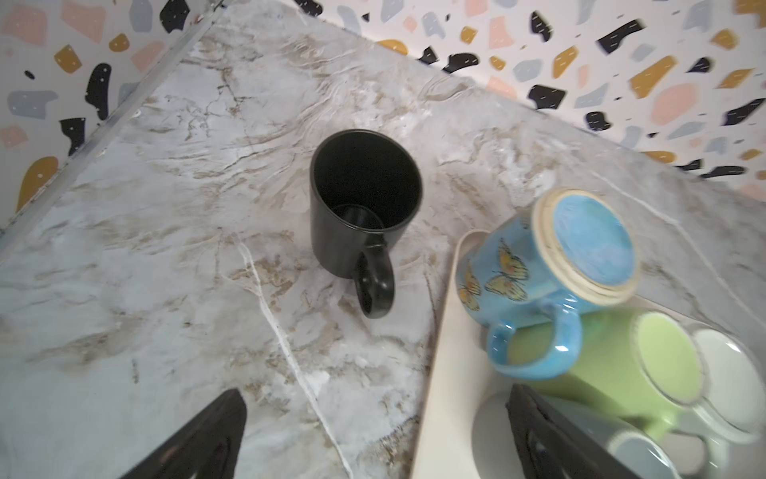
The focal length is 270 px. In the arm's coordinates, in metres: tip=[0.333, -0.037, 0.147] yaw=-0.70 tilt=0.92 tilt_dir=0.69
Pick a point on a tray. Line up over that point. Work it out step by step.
Tray: pixel (439, 352)
Spot straight below the gripper: (340, 389)
Error right in the image: about 0.088 m
Error up in the image: about 0.028 m
Image right, in the arm's axes = (cos(yaw), sin(yaw)) = (cos(-0.70), sin(-0.70)) = (0.765, -0.644)
Image up, in the arm's axes = (-sin(yaw), cos(yaw)) = (0.644, 0.765)
Move = error right * image right + error up * image up = 0.088 * (0.765, -0.644) + 0.028 * (0.644, 0.765) = (0.085, -0.035) m
Goal = tip + move = (0.333, -0.037) + (0.085, -0.035) = (0.418, -0.072) m
Length of the move = sqrt(0.085^2 + (-0.035)^2) = 0.092 m
Lined up before moving (within 0.02 m)? 0.092 >= 0.02, so no
